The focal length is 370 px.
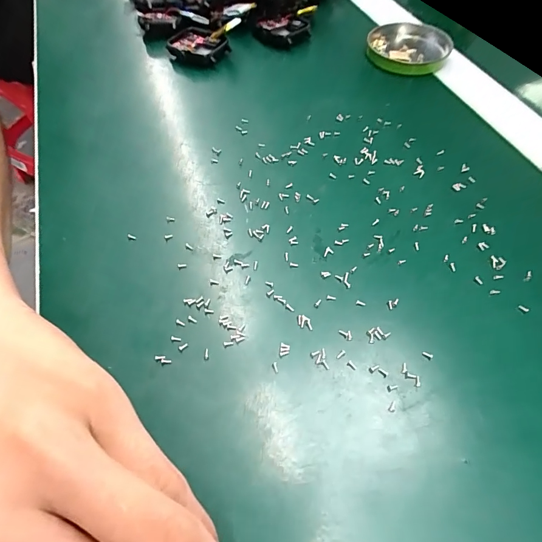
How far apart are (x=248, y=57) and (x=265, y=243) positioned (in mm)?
201

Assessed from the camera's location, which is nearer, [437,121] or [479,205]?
[479,205]

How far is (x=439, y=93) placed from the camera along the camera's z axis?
0.28 m

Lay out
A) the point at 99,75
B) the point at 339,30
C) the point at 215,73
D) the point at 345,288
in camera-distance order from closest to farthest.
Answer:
the point at 345,288 → the point at 215,73 → the point at 339,30 → the point at 99,75

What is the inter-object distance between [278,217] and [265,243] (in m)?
0.02

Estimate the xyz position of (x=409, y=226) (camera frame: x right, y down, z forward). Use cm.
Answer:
(7.7, -2.5, 20.4)

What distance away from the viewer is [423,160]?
0.760ft

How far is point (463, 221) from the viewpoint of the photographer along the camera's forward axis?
20.5 cm

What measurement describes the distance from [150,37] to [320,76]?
149 millimetres

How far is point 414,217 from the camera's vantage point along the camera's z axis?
0.21 m

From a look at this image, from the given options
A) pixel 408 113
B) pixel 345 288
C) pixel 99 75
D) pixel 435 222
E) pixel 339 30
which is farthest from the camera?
pixel 99 75

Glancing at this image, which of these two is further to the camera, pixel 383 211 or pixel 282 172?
pixel 282 172

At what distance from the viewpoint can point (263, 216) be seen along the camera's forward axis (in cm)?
21.2

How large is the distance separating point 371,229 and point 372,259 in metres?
0.02

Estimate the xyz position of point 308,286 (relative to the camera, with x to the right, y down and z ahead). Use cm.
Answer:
(1.9, 0.8, 18.5)

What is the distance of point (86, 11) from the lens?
0.45 m

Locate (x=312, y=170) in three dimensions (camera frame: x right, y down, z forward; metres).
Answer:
(0.026, -0.063, 0.230)

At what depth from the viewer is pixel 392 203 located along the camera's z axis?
21.3cm

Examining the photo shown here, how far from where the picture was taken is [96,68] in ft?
1.59

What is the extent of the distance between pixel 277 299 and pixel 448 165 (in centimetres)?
14.4

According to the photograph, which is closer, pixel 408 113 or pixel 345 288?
pixel 345 288

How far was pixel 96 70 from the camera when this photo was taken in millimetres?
486

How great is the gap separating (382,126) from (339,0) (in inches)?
8.81
